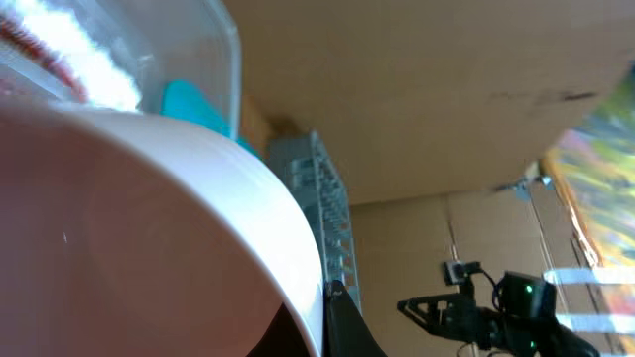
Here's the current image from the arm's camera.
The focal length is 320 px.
(1) Which is the closer of the two, the point at (243, 183) or the tilted bowl seen at (150, 228)?
Solution: The point at (243, 183) is closer to the camera.
(2) Which is the closer of the two, the point at (472, 178) or the point at (556, 128)?
Solution: The point at (556, 128) is closer to the camera.
(3) Which is the closer of the two, the point at (450, 298) or the point at (65, 262)?
Solution: The point at (65, 262) is closer to the camera.
(4) Which is the closer of the two, the point at (561, 274) or the point at (330, 156)?
Solution: The point at (330, 156) is closer to the camera.
(5) I want to know how far the tilted bowl seen at (150, 228) is from the point at (450, 298). Report lengths in millimetres. No need to be exact.
Solution: About 483mm, straight-line.
